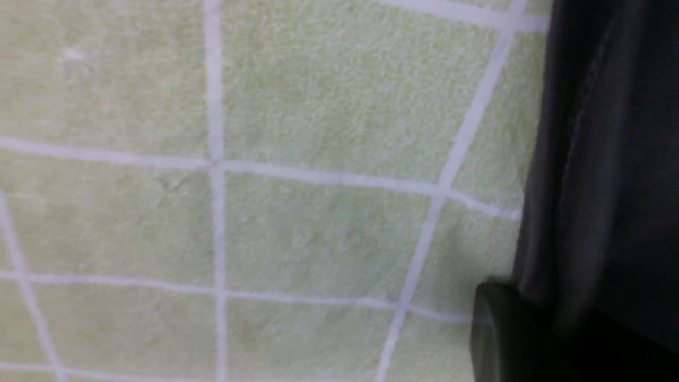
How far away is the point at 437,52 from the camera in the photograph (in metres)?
0.087

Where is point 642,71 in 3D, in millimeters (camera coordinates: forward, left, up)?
(88, -55, 23)

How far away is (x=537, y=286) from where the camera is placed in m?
0.107

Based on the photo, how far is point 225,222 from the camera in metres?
0.113

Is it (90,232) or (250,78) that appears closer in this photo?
(250,78)

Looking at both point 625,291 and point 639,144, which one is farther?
point 625,291

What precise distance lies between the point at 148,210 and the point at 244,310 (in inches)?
1.57

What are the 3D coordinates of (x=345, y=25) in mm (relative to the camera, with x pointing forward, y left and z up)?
(84, -1, 30)

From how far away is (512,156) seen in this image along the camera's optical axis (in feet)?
0.335

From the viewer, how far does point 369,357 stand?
0.146m

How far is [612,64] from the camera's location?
0.087 metres

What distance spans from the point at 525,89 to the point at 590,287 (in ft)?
0.142

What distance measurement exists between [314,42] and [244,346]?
0.311 ft

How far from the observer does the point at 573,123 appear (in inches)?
3.65

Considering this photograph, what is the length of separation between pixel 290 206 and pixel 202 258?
2.9cm

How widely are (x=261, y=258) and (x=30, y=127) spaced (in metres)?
0.057

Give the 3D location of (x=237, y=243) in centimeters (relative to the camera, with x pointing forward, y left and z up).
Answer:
(11.7, 2.5, -1.2)

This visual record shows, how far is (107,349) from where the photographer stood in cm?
14.3

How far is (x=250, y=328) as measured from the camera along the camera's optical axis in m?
0.138

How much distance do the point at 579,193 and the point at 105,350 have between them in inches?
5.33
